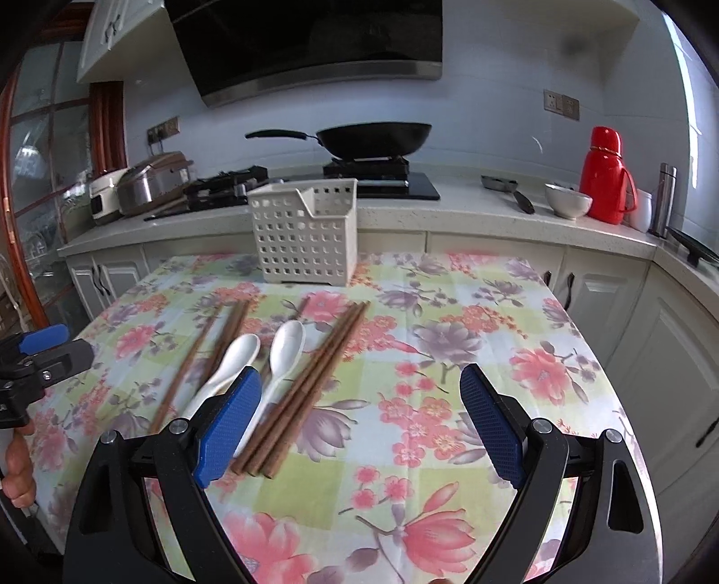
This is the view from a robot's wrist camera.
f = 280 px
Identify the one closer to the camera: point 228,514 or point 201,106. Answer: point 228,514
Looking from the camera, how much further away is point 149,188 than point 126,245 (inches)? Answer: 7.1 inches
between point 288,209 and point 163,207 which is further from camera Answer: point 163,207
